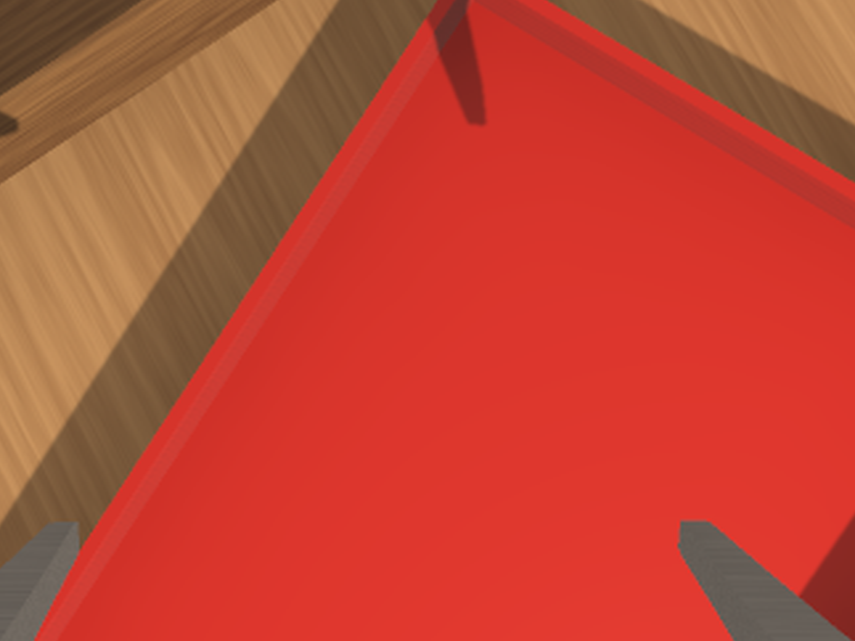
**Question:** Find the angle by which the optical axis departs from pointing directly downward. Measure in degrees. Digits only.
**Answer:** 4

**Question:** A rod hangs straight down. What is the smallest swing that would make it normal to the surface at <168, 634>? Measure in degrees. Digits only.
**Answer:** 0

